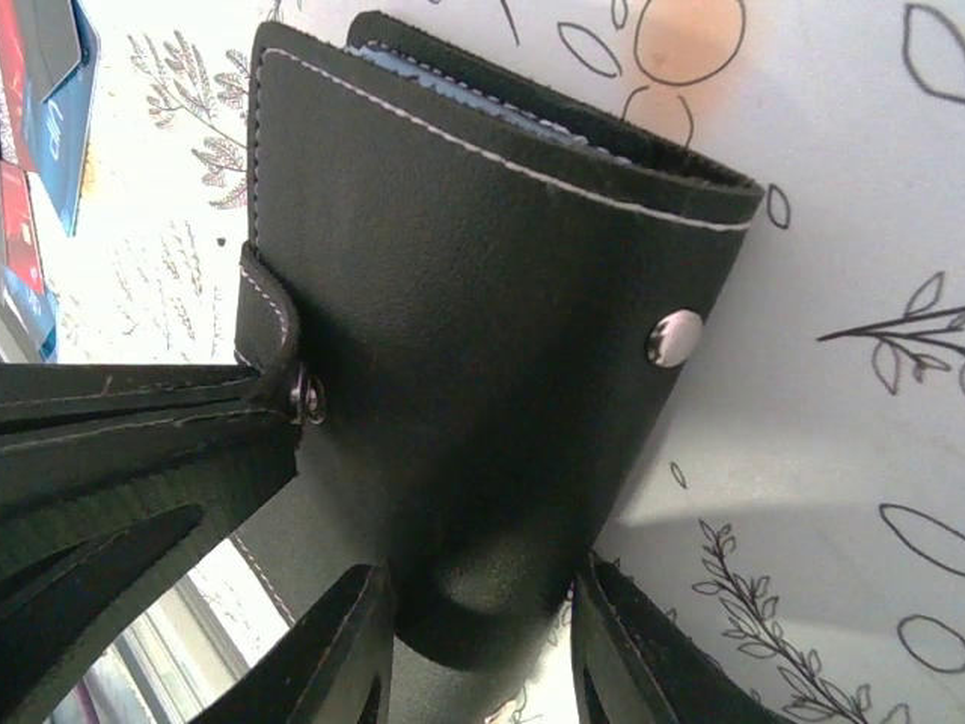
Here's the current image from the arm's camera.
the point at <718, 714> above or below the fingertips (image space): below
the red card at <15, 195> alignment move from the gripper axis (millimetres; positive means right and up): -209, 20
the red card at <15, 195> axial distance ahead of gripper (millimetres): 207
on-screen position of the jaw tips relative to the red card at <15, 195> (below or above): below
